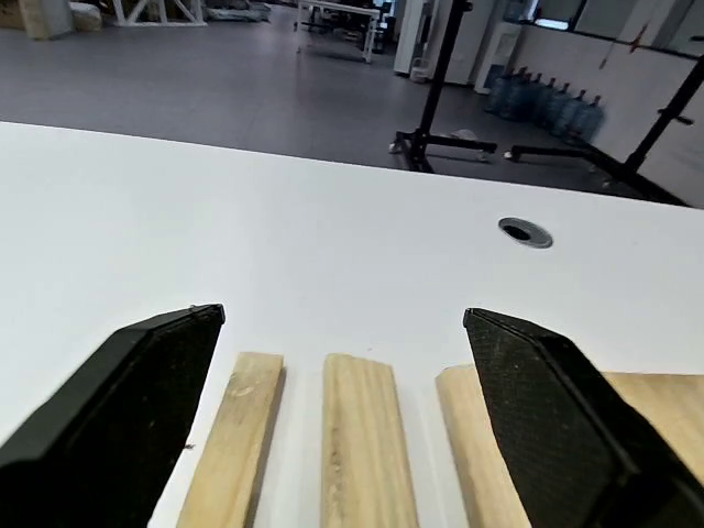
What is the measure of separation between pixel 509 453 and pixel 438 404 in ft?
0.413

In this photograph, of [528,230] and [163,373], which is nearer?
[163,373]

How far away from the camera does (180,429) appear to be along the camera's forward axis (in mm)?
75

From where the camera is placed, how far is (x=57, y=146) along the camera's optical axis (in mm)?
350

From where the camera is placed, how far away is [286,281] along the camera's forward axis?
0.829 feet

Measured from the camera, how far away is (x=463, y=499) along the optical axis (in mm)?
159

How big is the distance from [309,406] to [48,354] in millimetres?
143

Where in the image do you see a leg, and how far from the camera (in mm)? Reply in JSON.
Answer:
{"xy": [359, 440], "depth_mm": 148}

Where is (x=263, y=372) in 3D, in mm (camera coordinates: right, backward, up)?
(-47, -177, -45)

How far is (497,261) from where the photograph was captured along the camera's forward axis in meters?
0.318

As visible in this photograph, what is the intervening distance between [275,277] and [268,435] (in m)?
0.120

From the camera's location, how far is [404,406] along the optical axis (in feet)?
0.624

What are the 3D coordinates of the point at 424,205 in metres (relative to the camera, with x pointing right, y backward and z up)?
(0.082, -0.379, 0.094)

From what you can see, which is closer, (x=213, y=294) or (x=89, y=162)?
(x=213, y=294)

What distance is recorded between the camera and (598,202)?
1.521 ft

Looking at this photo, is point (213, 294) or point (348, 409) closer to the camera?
point (348, 409)

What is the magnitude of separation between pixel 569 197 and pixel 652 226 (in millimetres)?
105

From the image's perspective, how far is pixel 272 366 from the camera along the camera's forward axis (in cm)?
18.0
